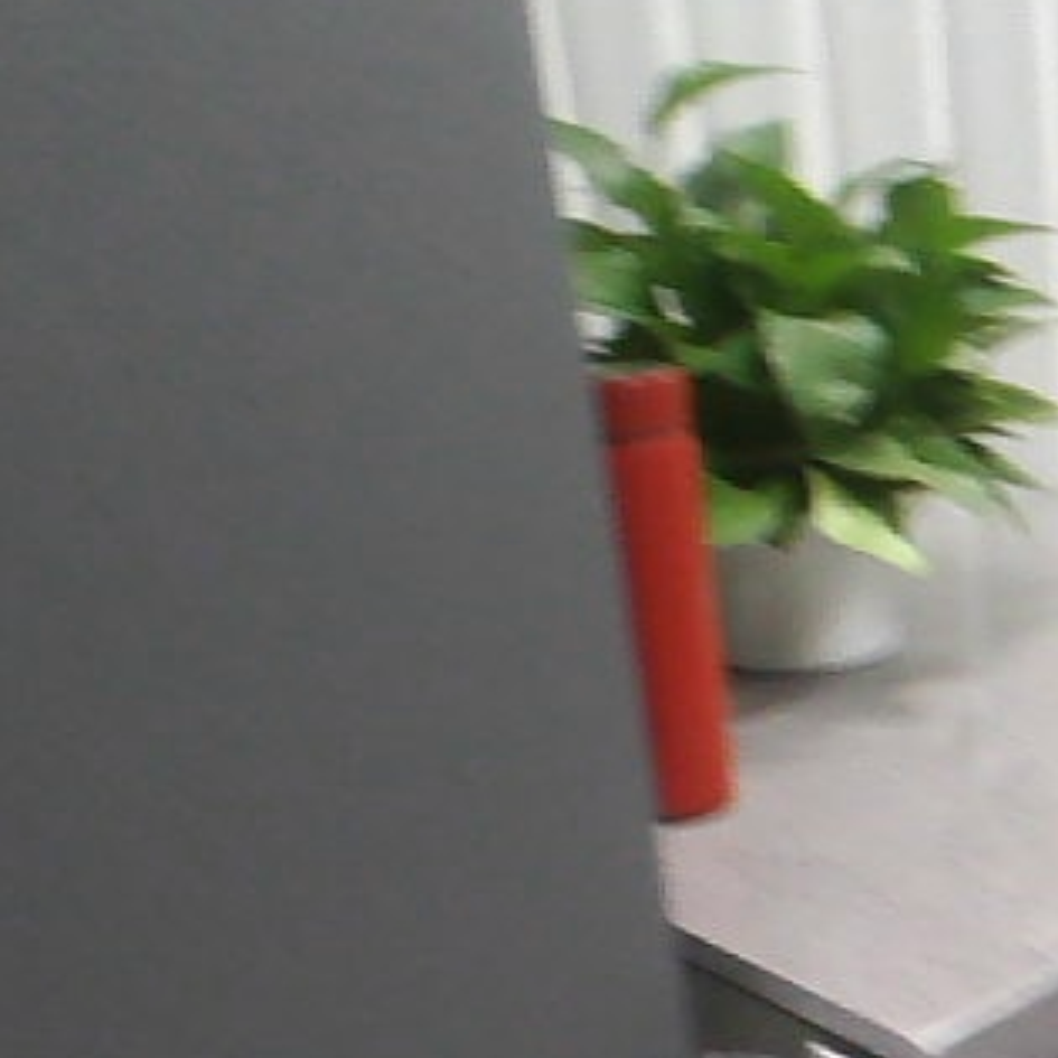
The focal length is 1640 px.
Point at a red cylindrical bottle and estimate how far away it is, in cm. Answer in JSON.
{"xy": [670, 596], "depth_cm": 83.5}
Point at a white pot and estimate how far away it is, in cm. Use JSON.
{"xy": [811, 609], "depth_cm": 109.3}
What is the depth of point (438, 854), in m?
0.491
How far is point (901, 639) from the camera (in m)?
1.161
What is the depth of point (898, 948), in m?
0.713
